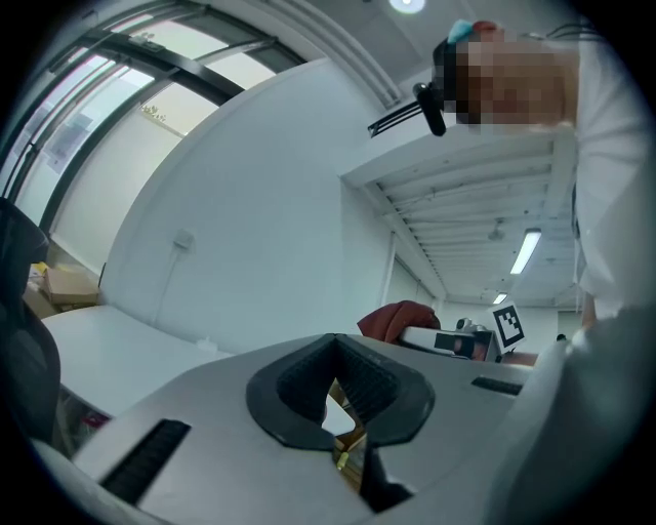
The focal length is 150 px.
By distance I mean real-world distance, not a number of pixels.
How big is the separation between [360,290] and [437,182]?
4.581 ft

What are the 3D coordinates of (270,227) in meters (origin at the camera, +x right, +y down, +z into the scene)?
(-0.386, -0.223, 0.968)

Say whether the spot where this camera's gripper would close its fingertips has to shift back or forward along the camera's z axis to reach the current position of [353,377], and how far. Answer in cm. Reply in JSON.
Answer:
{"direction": "back", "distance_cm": 2.3}

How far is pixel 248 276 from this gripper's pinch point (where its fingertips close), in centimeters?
91.2

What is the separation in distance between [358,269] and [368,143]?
1.257 metres

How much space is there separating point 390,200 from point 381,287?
1084 millimetres

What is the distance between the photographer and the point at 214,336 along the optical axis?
2.346ft

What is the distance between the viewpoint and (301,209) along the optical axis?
112.1 cm

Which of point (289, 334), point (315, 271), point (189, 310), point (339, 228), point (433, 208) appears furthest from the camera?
point (433, 208)

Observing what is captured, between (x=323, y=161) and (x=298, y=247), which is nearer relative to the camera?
(x=298, y=247)

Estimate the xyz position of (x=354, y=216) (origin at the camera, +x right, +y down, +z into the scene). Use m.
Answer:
(0.254, -0.443, 1.508)

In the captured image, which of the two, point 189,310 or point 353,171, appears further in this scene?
point 353,171

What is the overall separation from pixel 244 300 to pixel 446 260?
127.64 inches

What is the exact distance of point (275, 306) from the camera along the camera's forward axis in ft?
3.199

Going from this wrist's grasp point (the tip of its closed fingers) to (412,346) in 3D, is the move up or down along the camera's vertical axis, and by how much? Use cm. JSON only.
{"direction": "down", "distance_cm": 5.7}

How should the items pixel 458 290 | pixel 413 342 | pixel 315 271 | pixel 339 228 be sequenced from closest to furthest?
pixel 413 342 → pixel 315 271 → pixel 339 228 → pixel 458 290

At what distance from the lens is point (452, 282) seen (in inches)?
129.47

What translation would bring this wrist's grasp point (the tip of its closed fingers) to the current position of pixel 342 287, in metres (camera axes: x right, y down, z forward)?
(0.120, 0.191, 1.284)

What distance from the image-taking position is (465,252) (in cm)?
208.2

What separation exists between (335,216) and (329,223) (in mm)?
97

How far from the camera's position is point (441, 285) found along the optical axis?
3.439 m

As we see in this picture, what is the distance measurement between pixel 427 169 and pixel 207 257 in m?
1.918

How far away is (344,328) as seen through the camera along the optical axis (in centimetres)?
140.6

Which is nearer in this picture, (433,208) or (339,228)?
(339,228)

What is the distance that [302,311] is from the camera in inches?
43.84

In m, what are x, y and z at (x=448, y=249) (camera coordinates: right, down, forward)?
(1.993, -0.188, 2.204)

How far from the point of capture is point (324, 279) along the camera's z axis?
1253 millimetres
